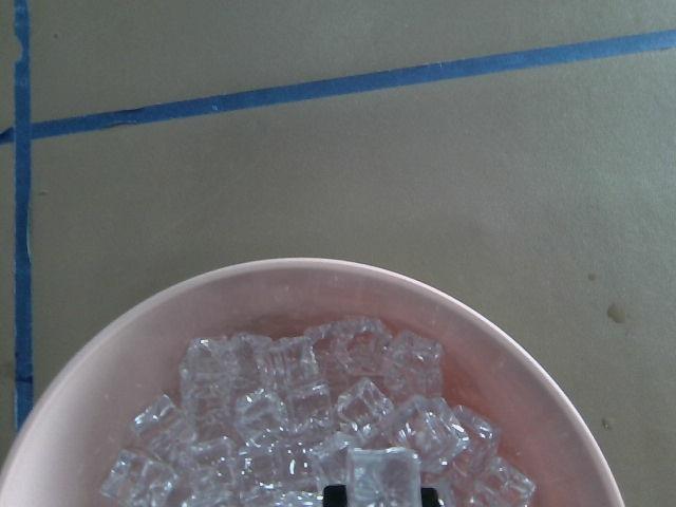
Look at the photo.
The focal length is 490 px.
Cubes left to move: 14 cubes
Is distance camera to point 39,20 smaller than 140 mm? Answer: no
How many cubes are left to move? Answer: There are 14 cubes left to move.
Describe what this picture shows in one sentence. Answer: A pink bowl filled with clear, ice-like cubes sits on a tan surface crossed by blue lines, with one cube held at the bottom edge between dark gripper tips.
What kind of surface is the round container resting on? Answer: It rests on a flat, brownish-tan surface marked with strips of blue tape.
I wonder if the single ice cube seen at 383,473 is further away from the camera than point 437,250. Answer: no
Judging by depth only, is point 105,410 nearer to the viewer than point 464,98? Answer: yes
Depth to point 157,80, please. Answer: 284 mm
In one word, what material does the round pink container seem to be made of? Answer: Plastic
